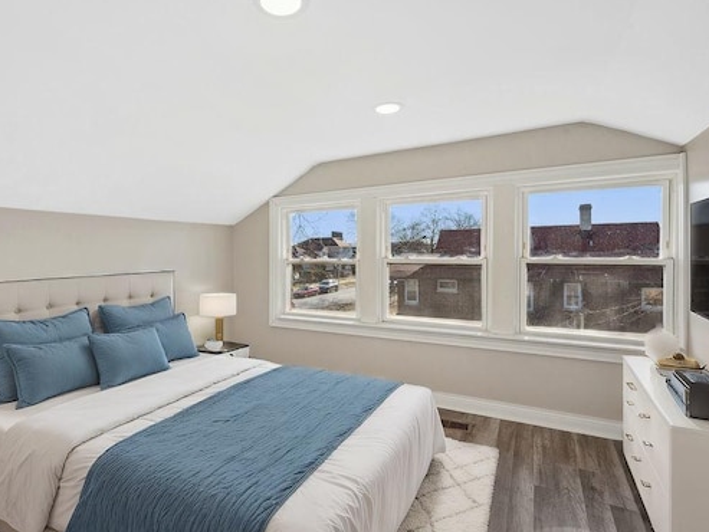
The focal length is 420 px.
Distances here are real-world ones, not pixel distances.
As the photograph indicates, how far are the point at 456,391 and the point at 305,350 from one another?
5.08 feet

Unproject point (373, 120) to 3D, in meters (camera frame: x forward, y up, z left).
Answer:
(3.05, 1.06, -0.13)

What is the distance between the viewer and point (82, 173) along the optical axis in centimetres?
265

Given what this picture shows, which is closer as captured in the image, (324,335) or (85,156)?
(85,156)

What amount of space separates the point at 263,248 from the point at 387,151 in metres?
1.70

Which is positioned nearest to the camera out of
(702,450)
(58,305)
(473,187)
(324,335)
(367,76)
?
(702,450)

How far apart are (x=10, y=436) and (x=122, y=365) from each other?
2.40 feet

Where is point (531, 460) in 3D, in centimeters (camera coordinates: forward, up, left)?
(299, -130, -117)

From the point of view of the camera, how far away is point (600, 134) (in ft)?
10.8

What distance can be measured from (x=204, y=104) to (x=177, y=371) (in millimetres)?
1834

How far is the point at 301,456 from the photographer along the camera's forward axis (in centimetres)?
184

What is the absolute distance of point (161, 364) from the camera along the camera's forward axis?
9.67ft

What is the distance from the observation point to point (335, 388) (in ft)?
8.84

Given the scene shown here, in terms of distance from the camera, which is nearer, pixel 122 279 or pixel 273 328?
pixel 122 279

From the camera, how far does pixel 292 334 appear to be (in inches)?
177

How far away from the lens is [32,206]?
107 inches

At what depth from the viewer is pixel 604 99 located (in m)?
2.73

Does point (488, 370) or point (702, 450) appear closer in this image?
point (702, 450)

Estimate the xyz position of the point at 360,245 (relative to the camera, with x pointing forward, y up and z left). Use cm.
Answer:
(419, 21, -4)

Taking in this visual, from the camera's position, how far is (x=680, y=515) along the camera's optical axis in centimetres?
198

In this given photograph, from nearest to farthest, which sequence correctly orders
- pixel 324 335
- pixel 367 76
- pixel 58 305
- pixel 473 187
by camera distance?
1. pixel 367 76
2. pixel 58 305
3. pixel 473 187
4. pixel 324 335

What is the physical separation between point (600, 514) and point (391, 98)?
2.62 m

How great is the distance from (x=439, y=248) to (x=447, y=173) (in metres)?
0.69
